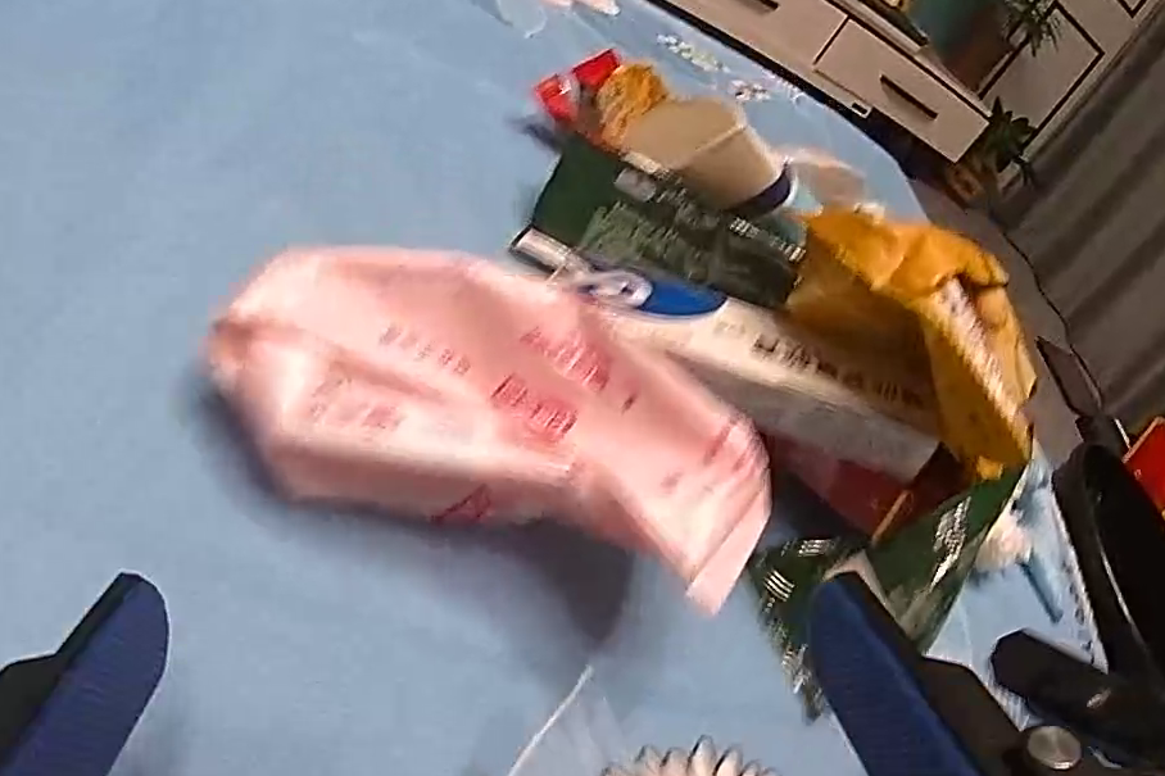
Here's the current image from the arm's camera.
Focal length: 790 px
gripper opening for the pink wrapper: 6.2 cm.
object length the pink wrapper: 13.4 cm.
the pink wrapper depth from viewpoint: 18.1 cm.
